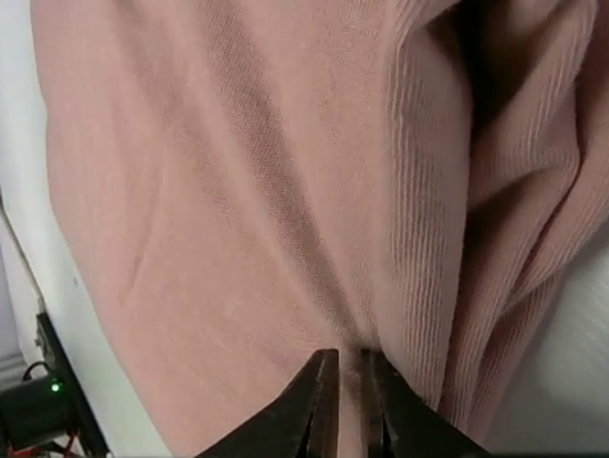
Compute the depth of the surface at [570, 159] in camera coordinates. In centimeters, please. About 9.3 centimeters.
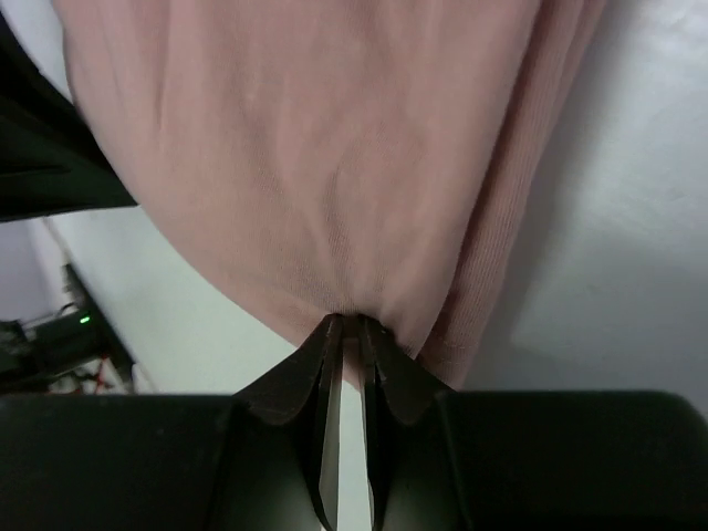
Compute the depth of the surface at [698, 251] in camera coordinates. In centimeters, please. About 8.3 centimeters.
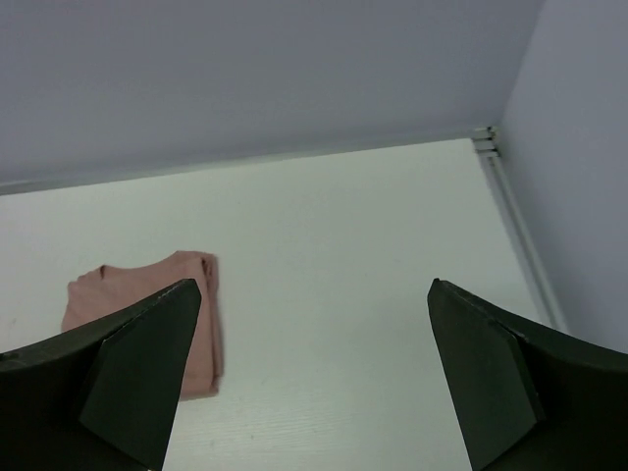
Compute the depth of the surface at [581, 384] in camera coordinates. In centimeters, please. About 6.2 centimeters.
